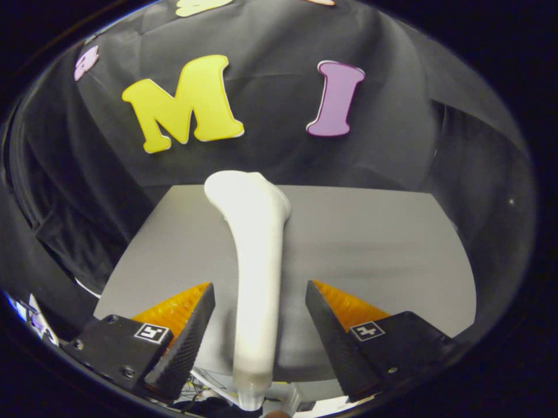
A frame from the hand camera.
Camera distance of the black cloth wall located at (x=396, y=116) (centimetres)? 44.7 centimetres
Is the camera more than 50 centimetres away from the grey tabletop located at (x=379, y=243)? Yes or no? No
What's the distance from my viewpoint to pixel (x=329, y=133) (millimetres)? 545 millimetres
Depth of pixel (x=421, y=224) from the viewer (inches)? 9.8 inches
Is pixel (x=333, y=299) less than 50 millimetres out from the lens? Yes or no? No
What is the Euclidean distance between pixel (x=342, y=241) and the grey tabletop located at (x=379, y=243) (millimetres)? 54 millimetres
